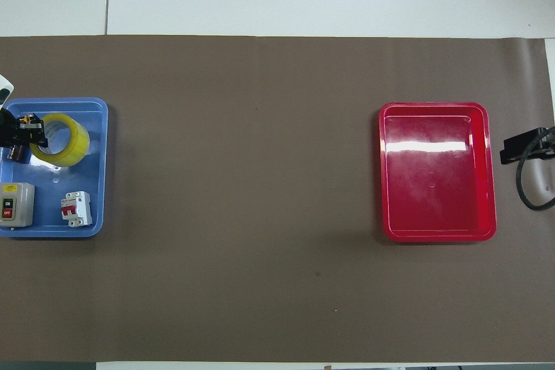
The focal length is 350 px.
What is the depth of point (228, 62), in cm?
89.0
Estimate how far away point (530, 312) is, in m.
0.823
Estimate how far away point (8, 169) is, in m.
0.849
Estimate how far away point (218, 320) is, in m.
0.821
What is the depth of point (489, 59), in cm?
88.8
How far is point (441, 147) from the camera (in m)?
0.861
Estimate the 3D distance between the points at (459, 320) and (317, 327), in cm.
33.0
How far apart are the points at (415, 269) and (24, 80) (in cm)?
106.9
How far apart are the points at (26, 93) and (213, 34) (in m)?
0.491
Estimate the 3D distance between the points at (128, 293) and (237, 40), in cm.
67.6
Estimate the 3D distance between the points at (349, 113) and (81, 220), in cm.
68.3
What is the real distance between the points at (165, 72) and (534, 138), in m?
0.759
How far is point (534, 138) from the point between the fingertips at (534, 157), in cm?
11.4
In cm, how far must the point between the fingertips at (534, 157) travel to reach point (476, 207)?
35.9
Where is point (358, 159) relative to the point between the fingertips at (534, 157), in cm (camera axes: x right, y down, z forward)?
-15.5, -2.3, 34.3
